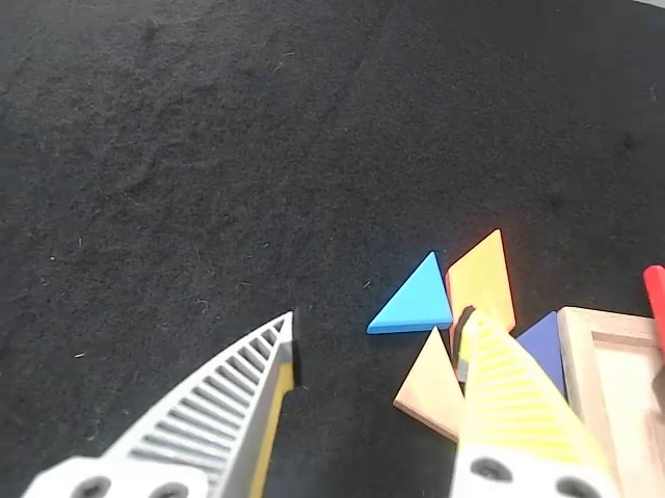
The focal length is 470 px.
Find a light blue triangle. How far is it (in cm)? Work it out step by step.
Pixel: (414, 303)
Edge pixels: (397, 290), (443, 329)
Size in pixels = √((443 − 397)² + (329 − 290)²) = 60 px
Real size ≈ 2.3 cm
Depth = focal length × real size ÷ size in pixels = 470 × 2.3 ÷ 60 = 18.0 cm
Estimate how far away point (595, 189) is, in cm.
24.2
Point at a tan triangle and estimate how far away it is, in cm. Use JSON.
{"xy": [432, 384], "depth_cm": 17.4}
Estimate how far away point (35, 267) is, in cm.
19.5
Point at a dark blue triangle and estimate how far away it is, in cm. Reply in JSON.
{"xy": [542, 349], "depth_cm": 18.5}
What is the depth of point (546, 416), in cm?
9.1
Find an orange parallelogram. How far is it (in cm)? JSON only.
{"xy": [484, 280], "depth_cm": 19.7}
